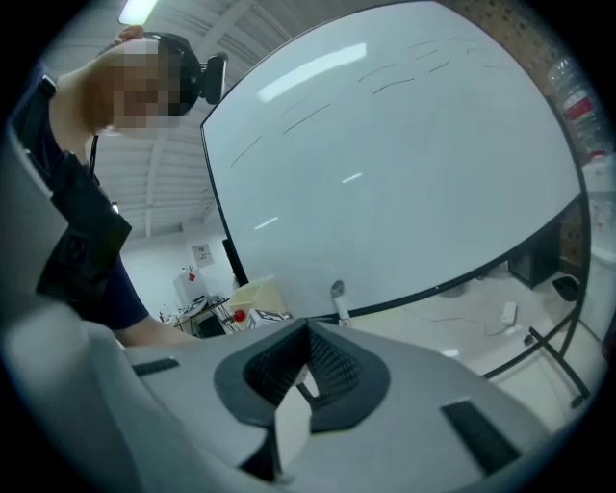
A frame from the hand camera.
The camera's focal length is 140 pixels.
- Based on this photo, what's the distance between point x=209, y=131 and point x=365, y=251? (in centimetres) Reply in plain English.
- Looks like 70.1cm.
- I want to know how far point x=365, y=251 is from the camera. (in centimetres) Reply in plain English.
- Close to 28.3cm.
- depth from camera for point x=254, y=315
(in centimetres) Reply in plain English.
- Estimated at 22.2cm.
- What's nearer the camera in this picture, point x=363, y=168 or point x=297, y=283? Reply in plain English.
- Pretty sure it's point x=363, y=168.
